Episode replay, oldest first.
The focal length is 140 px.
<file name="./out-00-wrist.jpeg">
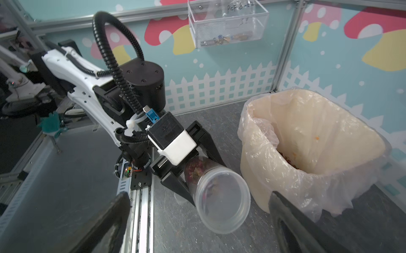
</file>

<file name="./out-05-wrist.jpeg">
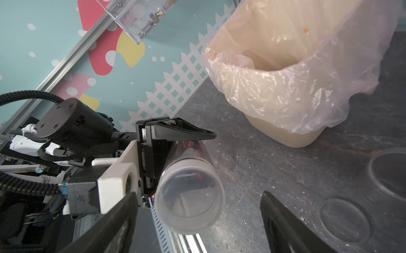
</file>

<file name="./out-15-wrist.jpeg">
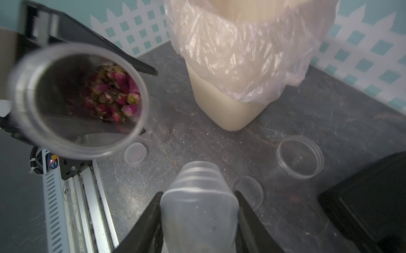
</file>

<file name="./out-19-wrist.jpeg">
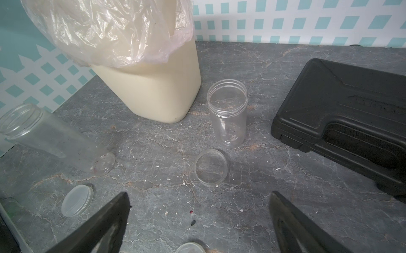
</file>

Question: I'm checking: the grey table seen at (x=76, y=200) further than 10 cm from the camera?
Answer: Yes

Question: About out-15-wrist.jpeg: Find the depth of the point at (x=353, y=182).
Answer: Around 24.7 cm

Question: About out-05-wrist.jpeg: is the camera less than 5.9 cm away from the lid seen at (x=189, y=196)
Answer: No

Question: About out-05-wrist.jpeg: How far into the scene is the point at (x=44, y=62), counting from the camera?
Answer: Around 46.8 cm

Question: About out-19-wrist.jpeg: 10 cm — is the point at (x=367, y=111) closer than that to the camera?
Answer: No

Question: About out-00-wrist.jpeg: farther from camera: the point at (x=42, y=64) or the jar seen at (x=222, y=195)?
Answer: The point at (x=42, y=64)

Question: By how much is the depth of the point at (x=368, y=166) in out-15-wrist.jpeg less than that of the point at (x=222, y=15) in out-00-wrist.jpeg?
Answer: 22.8 cm

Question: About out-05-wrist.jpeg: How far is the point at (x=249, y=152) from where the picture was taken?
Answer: Around 41.5 cm

